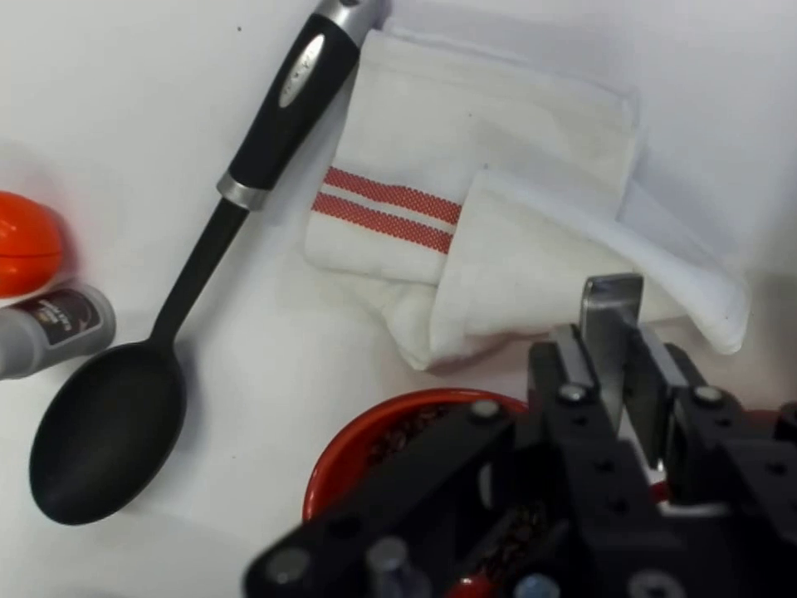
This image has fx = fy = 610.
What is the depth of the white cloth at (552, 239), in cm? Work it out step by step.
True size ≈ 19.6 cm
Endpoints: (326, 178), (745, 291)
Size in pixels = √((745 - 326)² + (291 - 178)²) = 434 px
Distance from the camera = focal length × true size / size in pixels = 610 × 19.6 / 434 = 27.5 cm
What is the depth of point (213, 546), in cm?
38.2
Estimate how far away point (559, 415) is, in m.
0.122
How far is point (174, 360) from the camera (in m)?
0.339
